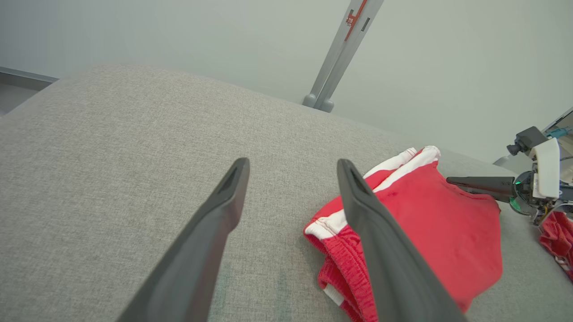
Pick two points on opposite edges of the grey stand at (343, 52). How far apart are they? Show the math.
True span ~ 7.6 cm
Edges: (330, 46), (353, 57)
Span in the image = sqrt((353 - 330)**2 + (57 - 46)**2) = 25 px
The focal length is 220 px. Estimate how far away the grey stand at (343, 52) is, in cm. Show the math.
Distance from the camera = focal length * true span / span in the image = 220 * 7.6 / 25 = 66.9 cm
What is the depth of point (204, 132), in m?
0.273
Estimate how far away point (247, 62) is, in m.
0.648
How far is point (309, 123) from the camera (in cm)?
36.8
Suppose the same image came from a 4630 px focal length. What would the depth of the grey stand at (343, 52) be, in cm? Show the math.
Distance from the camera = focal length * true span / span in the image = 4630 * 7.6 / 25 = 1407.5 cm
